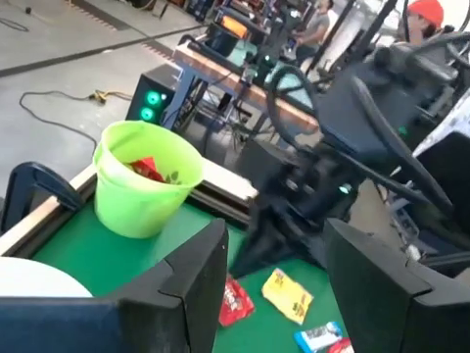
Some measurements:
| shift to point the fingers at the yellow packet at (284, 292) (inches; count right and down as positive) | (1.7, 11.3) |
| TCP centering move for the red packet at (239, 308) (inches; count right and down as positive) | (-1.1, 10.3) |
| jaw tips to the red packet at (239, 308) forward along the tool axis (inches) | 10.0 |
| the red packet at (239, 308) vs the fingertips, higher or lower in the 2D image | lower |
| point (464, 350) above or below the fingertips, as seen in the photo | below |
